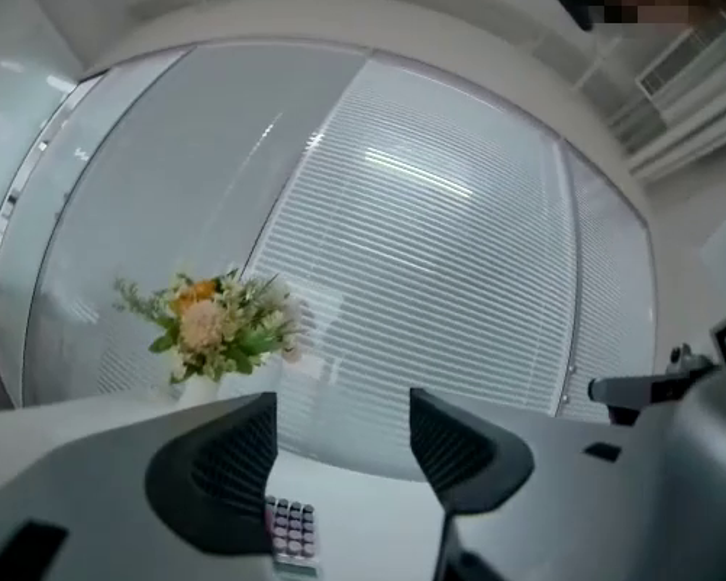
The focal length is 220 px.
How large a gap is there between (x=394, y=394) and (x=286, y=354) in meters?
0.307

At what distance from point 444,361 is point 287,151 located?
0.749 metres

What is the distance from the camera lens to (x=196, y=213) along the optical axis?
19.59 inches

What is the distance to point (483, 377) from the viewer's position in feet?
1.779

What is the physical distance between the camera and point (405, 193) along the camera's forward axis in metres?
0.601

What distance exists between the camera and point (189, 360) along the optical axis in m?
0.183

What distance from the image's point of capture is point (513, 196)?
0.661 metres

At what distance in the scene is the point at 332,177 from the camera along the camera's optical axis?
22.77 inches

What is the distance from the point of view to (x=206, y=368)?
0.197 meters

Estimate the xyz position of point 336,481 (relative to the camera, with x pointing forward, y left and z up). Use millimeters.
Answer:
(377, 47, -411)

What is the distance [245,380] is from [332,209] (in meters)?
0.497

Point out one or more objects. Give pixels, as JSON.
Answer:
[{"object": "calculator", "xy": [290, 532]}]

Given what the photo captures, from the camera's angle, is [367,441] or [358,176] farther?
[358,176]

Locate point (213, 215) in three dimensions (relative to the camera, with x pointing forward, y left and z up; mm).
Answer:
(506, 412, 211)

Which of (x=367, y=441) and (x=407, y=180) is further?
(x=407, y=180)

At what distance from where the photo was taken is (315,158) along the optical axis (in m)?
0.580

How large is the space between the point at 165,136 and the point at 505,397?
142.1 cm
